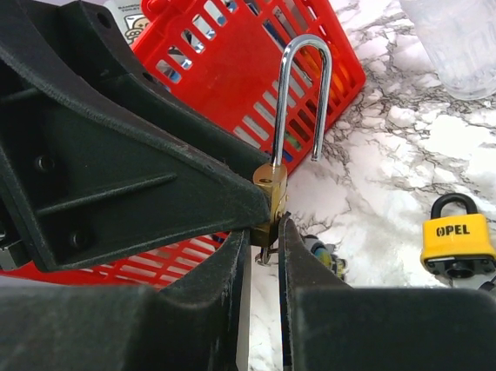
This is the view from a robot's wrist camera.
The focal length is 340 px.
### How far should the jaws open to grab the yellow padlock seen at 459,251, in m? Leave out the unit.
0.048

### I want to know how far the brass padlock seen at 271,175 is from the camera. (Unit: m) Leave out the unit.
0.142

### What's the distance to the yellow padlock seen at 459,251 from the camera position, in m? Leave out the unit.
0.232

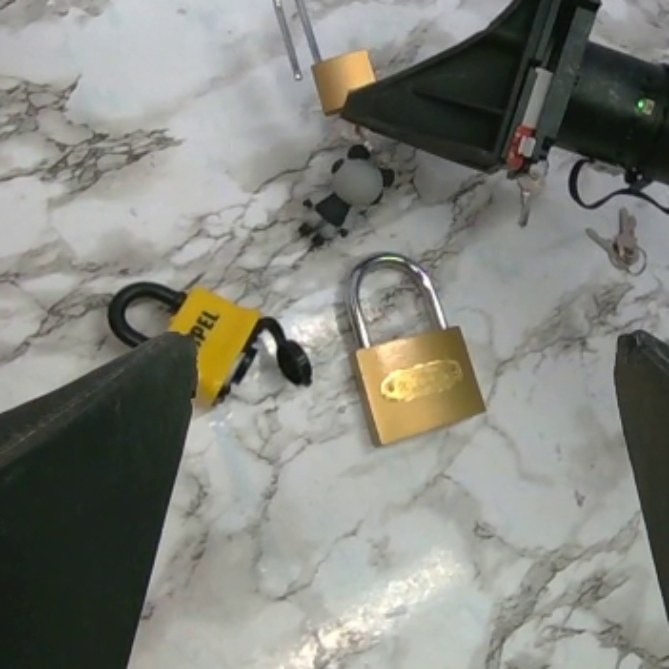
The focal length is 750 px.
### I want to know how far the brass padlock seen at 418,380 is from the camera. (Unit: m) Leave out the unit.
0.393

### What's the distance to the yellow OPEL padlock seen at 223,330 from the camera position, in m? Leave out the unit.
0.341

